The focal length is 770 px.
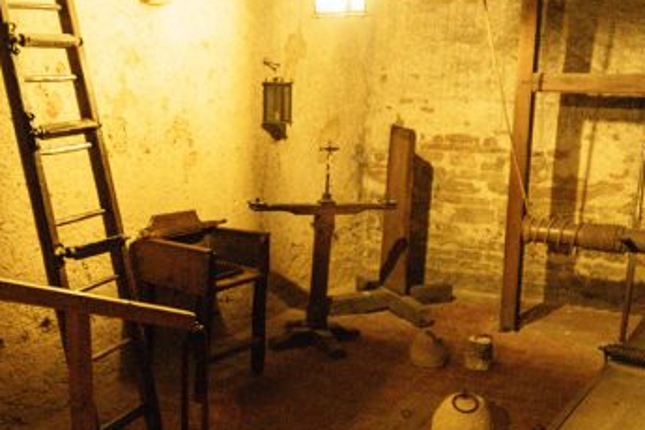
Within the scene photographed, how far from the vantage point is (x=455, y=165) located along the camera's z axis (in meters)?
8.29

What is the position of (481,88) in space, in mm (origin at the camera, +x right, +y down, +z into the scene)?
(1612, -1285, 8074)

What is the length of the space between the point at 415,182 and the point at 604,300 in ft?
7.38

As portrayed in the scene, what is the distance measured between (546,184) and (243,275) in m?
3.66

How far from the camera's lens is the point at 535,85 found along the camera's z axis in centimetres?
700

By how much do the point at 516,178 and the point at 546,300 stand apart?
5.65ft

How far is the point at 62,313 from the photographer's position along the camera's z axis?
10.5 ft

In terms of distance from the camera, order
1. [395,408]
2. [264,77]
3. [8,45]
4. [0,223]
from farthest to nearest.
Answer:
[264,77] → [395,408] → [0,223] → [8,45]

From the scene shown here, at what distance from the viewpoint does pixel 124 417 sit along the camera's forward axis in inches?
167

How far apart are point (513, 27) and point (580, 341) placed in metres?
3.16

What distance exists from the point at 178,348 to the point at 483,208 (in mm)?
3731

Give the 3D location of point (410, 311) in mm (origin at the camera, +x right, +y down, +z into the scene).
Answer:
(840, 933, 7497)

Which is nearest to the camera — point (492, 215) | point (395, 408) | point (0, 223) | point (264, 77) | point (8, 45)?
point (8, 45)

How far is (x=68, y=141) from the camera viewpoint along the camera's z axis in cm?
491

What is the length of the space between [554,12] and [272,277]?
3776 mm

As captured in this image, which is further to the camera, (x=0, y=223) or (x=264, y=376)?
(x=264, y=376)

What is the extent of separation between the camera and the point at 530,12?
6915mm

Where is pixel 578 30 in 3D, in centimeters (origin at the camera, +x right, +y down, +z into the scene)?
(246, -177, 772)

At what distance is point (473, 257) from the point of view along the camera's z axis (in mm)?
8388

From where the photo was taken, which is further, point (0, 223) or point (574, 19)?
point (574, 19)

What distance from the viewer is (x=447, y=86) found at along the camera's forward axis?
819cm

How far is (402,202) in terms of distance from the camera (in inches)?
319

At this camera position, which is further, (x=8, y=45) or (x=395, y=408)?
(x=395, y=408)
